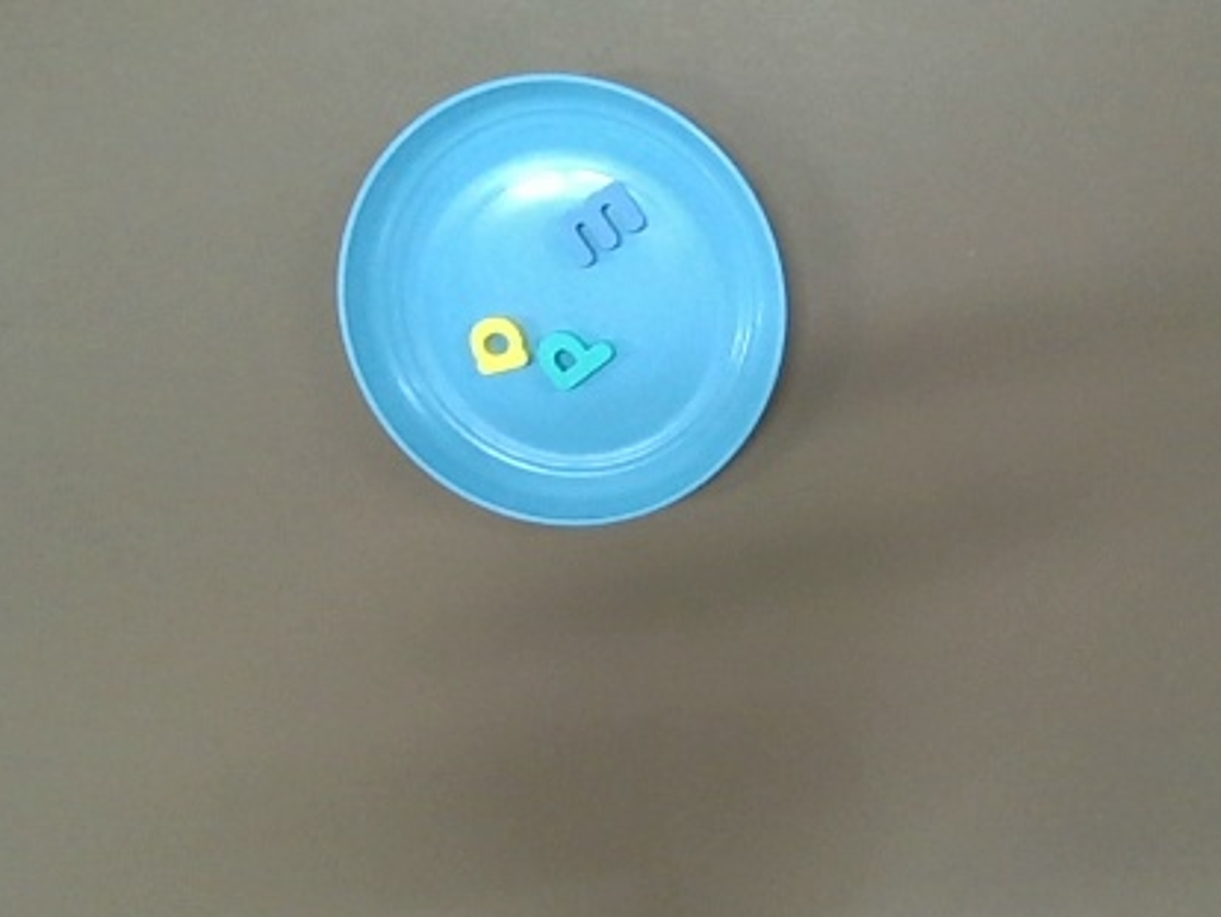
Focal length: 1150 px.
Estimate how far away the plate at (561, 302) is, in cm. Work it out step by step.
True span ≈ 19.6 cm
Edges: (460, 96), (664, 505)
Span in the image = √((664 - 460)² + (505 - 96)²) = 457 px
Distance from the camera = focal length · true span / span in the image = 1150 · 19.6 / 457 = 49.3 cm
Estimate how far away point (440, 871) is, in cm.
61.6
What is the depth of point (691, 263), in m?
0.512
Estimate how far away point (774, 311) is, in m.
0.503
